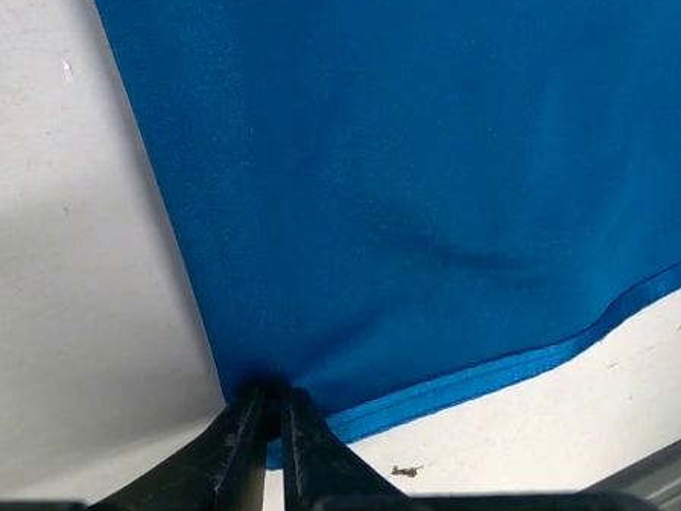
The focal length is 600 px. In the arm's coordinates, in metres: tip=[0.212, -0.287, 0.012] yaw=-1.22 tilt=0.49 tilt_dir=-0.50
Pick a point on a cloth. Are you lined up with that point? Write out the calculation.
Cloth: at (435, 169)
Spot straight below the gripper: (272, 395)
Gap right in the image ≈ 0.039 m
Gap up in the image ≈ 0.053 m
Image right, in the arm's axes = (cos(yaw), sin(yaw)) = (cos(-1.22), sin(-1.22)) = (0.344, -0.939)
Image up, in the arm's axes = (-sin(yaw), cos(yaw)) = (0.939, 0.344)
Move = gap right × image right + gap up × image up = 0.039 × (0.344, -0.939) + 0.053 × (0.939, 0.344) = (0.063, -0.018) m
Target = tip + move = (0.212, -0.287) + (0.063, -0.018) = (0.275, -0.305) m
Distance to move = √(0.063² + (-0.018)²) = 0.066 m
Lined up (within 0.02 m)? 0.066 ≥ 0.02, so no
